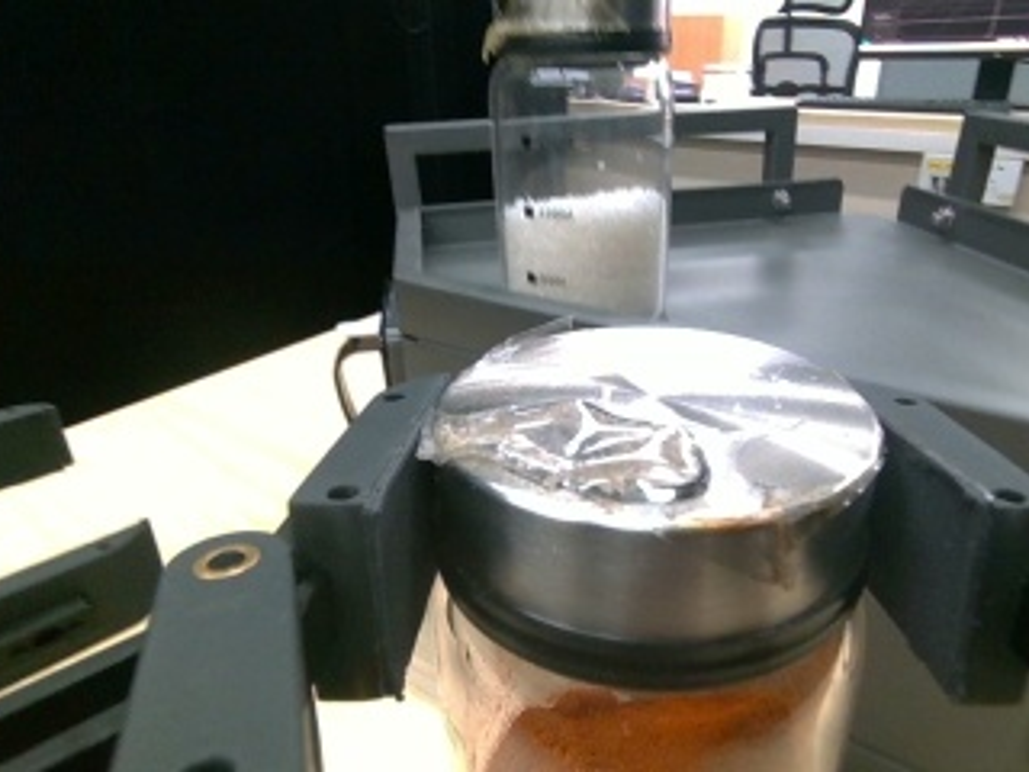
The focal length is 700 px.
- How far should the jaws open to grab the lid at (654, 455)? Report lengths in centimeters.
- 5.0 cm or so.
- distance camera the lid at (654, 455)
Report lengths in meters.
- Depth: 0.081 m.
